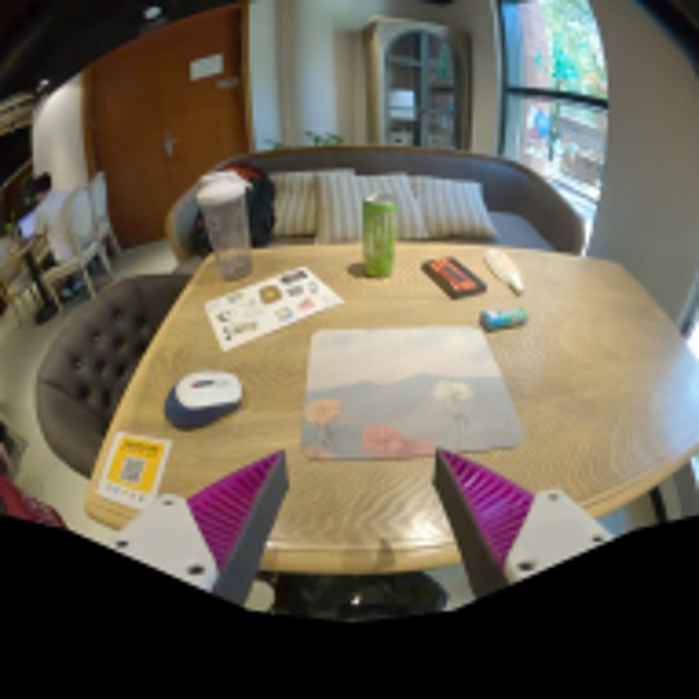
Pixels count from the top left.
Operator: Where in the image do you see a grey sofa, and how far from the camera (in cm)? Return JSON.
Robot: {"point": [349, 162], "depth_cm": 141}
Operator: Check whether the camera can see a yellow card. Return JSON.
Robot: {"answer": true}
